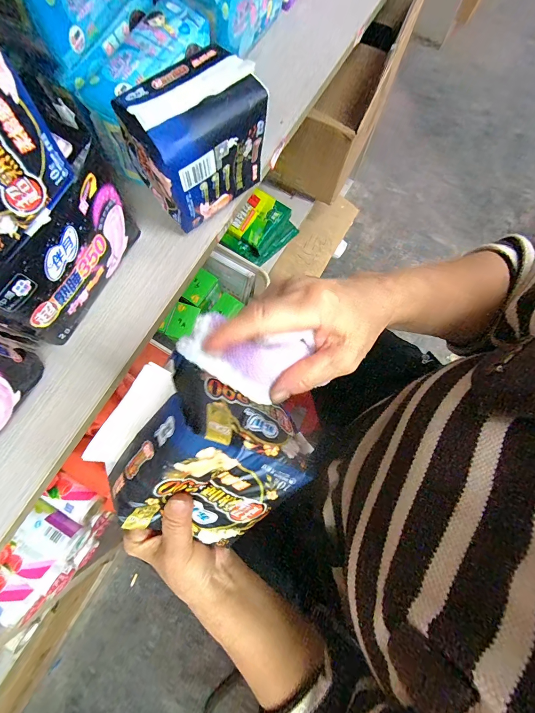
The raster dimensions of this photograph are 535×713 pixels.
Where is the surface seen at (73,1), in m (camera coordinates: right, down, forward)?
(-0.165, -0.300, 0.278)

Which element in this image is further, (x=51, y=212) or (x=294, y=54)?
(x=294, y=54)

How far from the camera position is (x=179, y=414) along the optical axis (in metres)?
0.192

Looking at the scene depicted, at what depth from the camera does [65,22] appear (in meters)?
0.280

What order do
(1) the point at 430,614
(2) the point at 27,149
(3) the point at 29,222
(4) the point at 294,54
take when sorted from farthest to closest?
1. (4) the point at 294,54
2. (3) the point at 29,222
3. (2) the point at 27,149
4. (1) the point at 430,614

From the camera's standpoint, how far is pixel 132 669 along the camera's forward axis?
82.6 cm

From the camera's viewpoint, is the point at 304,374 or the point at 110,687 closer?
the point at 304,374

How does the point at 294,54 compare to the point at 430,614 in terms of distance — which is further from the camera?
the point at 294,54

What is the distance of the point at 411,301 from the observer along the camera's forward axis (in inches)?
9.60

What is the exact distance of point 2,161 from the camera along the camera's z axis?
19.0cm

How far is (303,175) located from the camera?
2.341 ft

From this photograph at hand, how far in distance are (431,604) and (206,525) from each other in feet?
0.504

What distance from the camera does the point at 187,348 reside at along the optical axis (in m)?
0.220

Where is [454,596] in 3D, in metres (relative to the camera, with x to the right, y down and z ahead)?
(0.102, 0.132, 0.174)

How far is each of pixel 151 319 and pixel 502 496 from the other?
36.4 cm

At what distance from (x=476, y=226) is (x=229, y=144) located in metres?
1.326

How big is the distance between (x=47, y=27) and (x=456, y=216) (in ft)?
4.592

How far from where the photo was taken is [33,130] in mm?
196

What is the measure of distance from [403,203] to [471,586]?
1.408 metres

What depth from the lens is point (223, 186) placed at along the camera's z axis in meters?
0.344

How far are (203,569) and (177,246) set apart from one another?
33.2 centimetres

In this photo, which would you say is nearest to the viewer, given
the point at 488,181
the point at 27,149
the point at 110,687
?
the point at 27,149

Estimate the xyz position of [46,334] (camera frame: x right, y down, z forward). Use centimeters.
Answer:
(-22.2, -2.1, 31.6)
